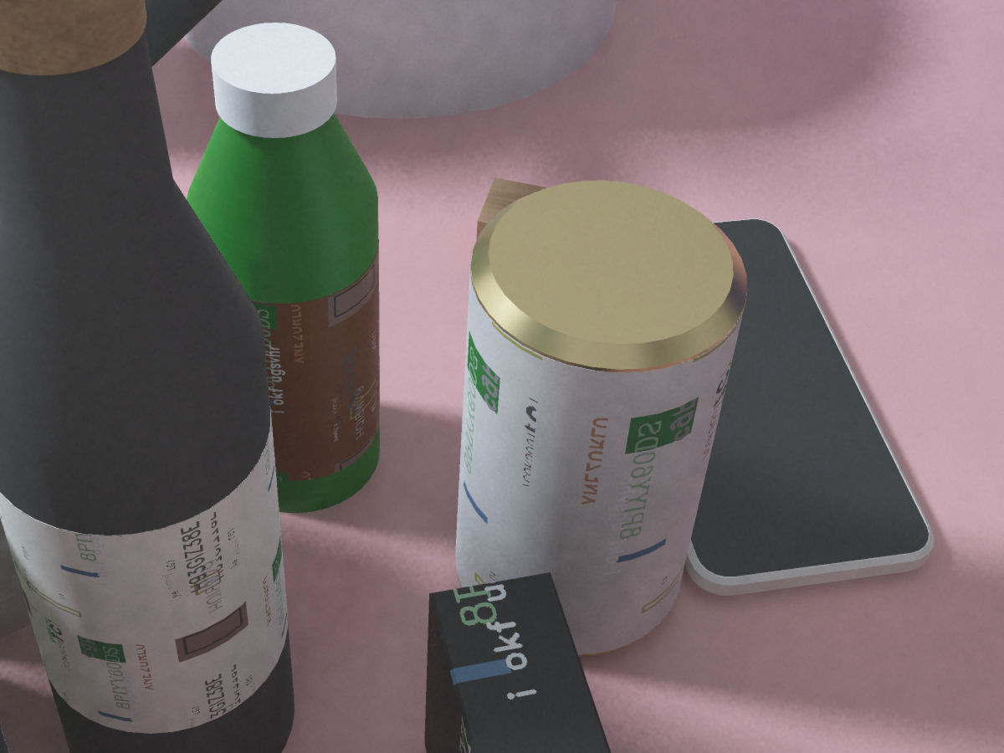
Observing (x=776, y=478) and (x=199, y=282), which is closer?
(x=199, y=282)

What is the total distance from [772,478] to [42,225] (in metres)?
0.264

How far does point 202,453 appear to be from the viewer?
0.295m

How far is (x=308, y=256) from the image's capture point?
1.254ft

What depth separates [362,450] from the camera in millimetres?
450

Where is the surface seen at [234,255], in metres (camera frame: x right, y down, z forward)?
(-0.068, -0.031, 0.382)

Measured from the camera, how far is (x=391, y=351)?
0.503 meters

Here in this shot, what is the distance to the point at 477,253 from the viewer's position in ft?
1.178

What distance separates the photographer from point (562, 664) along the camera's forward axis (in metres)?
0.340

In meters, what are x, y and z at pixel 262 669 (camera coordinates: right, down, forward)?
(-0.057, 0.070, 0.362)

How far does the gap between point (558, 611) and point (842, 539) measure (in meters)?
0.131

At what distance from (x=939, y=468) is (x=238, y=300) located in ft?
0.873

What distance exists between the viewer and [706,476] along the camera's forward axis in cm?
46.1

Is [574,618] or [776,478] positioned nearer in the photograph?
[574,618]

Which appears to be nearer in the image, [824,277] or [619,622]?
[619,622]

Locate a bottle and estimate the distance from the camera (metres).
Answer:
[299, 253], 0.381 metres

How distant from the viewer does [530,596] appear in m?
0.352

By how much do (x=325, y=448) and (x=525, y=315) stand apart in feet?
0.378
